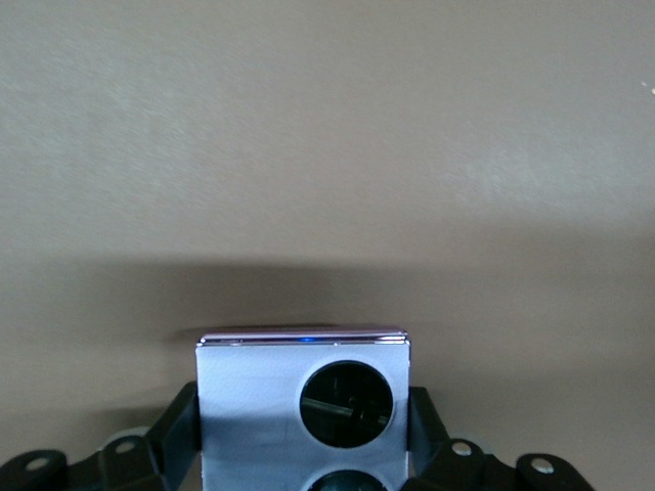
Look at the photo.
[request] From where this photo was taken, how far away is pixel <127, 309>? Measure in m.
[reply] 0.143m.
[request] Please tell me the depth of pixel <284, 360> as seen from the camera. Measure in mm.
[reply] 133mm.
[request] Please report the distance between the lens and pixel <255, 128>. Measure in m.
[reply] 0.151m.
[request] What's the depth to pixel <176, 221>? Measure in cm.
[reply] 14.6cm.
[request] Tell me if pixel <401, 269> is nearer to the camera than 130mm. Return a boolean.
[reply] False
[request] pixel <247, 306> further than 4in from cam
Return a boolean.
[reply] True
